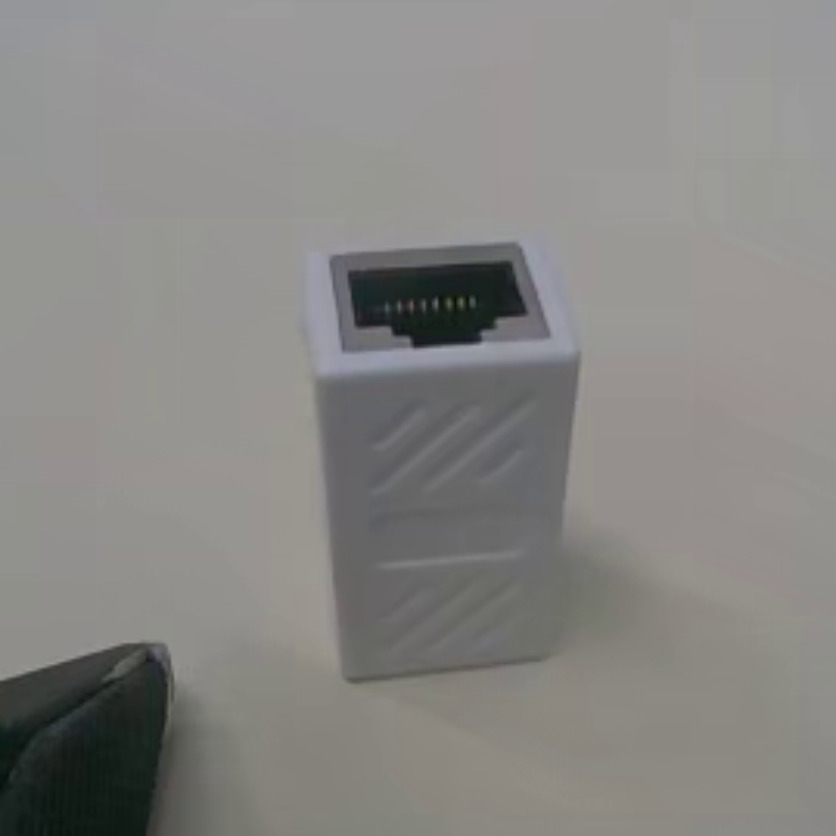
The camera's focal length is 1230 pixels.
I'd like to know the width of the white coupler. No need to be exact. About 19 millimetres across.
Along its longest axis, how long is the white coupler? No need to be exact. About 36 millimetres.
